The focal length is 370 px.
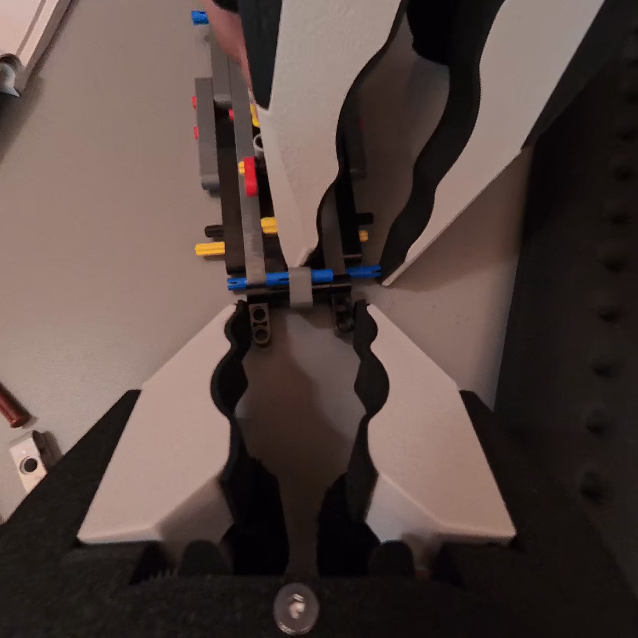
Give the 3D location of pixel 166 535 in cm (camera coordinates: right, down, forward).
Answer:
(-2.6, 3.7, 5.8)

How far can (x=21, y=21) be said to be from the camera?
0.183 metres

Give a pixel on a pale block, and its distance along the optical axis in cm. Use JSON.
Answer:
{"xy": [27, 463], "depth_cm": 12.0}

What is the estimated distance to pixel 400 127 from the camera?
19.0 cm

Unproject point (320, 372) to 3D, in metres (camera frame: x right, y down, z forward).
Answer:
(0.001, 0.022, 0.147)

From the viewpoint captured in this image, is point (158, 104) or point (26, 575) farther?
point (158, 104)

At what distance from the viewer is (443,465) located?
73 millimetres

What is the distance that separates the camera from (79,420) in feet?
0.431

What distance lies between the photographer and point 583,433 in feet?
0.423

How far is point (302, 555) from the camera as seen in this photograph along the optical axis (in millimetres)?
125

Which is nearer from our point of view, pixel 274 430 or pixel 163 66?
pixel 274 430

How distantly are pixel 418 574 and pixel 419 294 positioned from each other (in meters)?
0.116

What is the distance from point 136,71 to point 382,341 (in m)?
0.180

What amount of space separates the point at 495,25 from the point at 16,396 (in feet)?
0.605

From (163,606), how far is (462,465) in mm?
57

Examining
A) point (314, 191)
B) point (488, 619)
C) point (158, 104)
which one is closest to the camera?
point (488, 619)

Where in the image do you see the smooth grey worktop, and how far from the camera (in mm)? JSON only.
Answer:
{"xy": [90, 253], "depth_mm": 153}

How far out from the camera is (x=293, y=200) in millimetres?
115

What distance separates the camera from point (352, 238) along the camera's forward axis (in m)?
0.155
